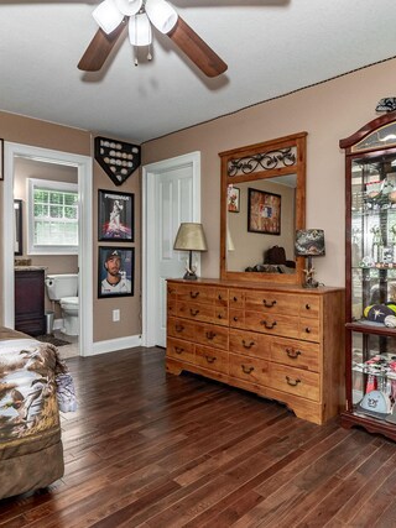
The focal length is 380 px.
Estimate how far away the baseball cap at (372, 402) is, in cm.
253.7
